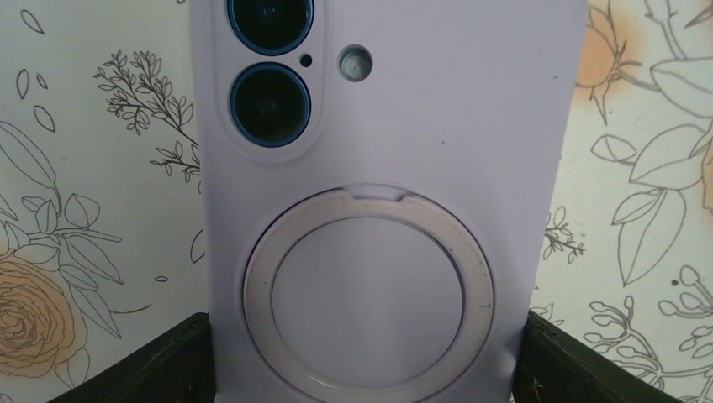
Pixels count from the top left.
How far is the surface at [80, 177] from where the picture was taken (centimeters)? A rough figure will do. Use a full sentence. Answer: Along the camera's viewing axis, the surface at [80, 177] is 9 centimeters out.
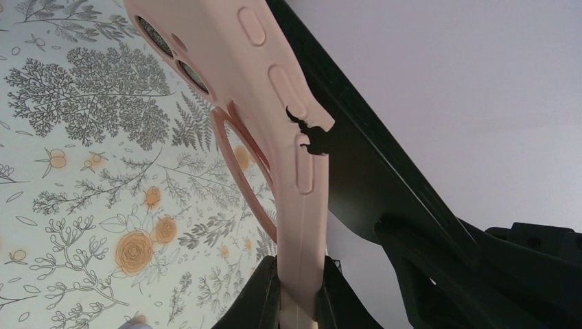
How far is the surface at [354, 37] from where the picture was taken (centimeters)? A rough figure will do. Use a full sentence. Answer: Along the camera's viewing axis, the surface at [354, 37] is 70 centimeters out.
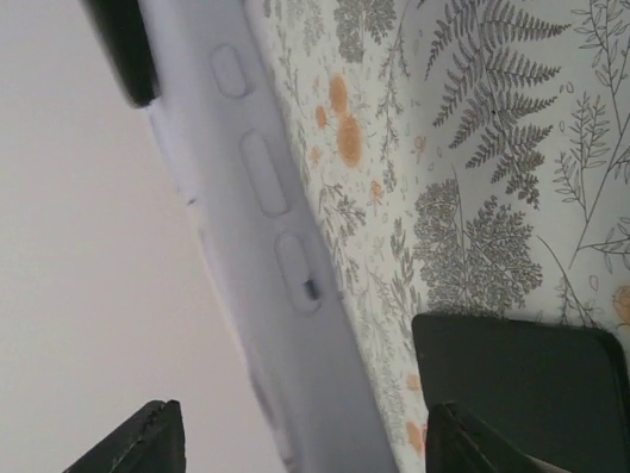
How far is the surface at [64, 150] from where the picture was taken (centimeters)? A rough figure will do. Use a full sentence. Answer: Along the camera's viewing axis, the surface at [64, 150] is 48 centimeters out.
